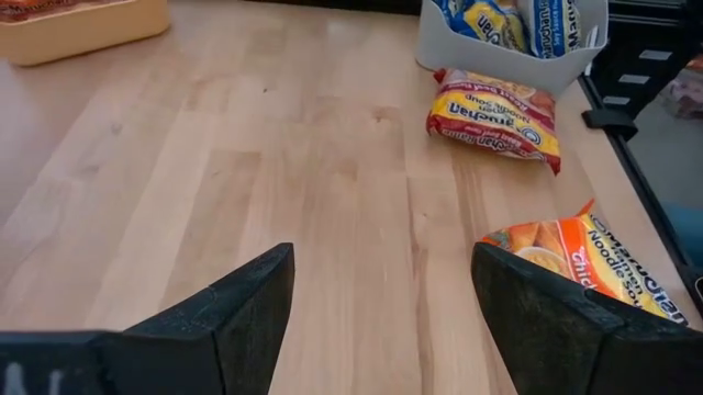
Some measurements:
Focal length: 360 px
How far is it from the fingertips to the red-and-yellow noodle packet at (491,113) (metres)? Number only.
0.283
